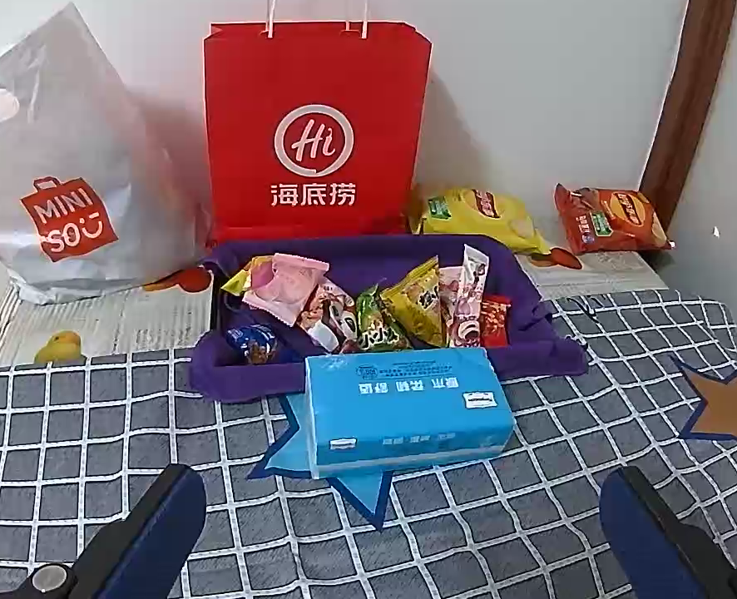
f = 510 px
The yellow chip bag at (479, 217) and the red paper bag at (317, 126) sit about 25.0 centimeters from each other.
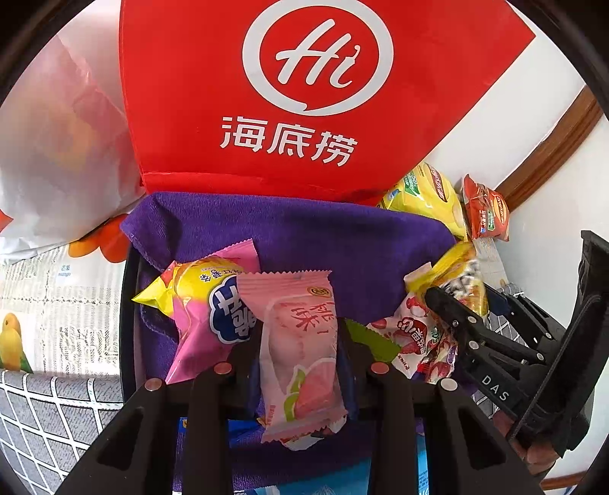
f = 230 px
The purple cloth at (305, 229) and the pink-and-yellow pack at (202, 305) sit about 13.0 centimeters from each other.
